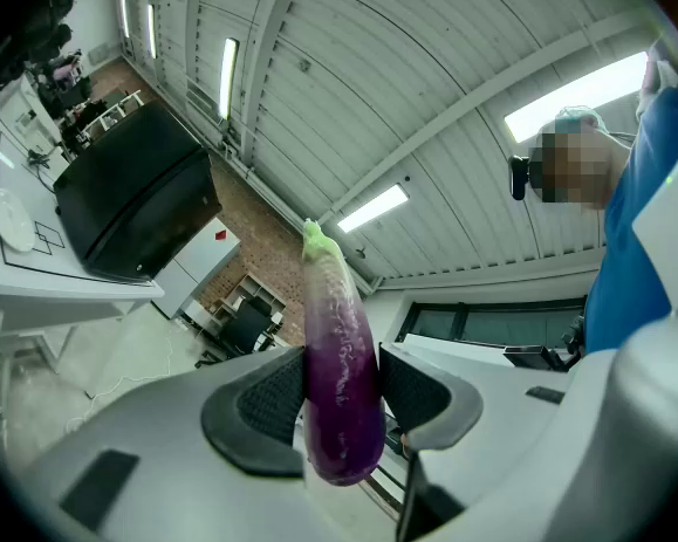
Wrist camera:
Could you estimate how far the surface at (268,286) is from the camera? 3.059 meters.
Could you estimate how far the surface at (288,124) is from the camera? 1.924 meters.
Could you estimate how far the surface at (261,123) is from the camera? 2.091 meters.
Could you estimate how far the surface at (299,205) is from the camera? 3.368 meters.
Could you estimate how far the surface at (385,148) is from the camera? 1.585 meters.
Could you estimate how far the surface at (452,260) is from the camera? 2.289 meters.
